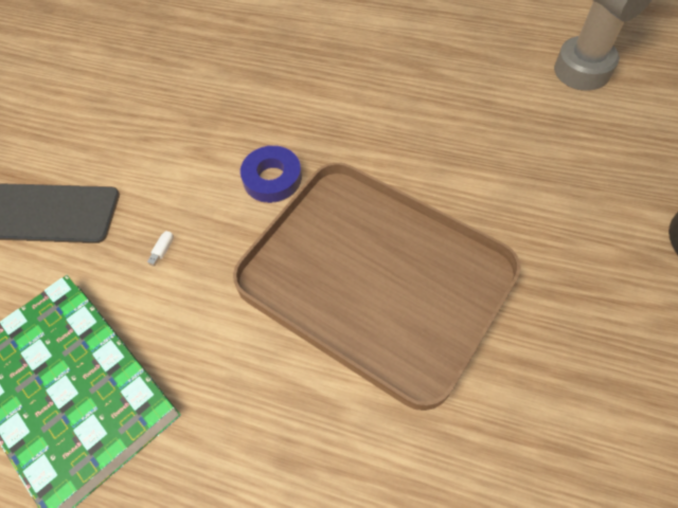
Quick one: depth of the tray near (x=379, y=282)? No need to be exact. Tell me briefly.
Looks like 23 inches.
Estimate how far the phone near (x=48, y=213) lies from the book near (x=63, y=395) in the physical scene. No need to be exact. Tell me briefly.
roughly 9 inches
Is the phone near (x=48, y=213) nearer to the point the photo was taken from than the book near (x=63, y=395)? Write 1 for yes and 0 for no.
0
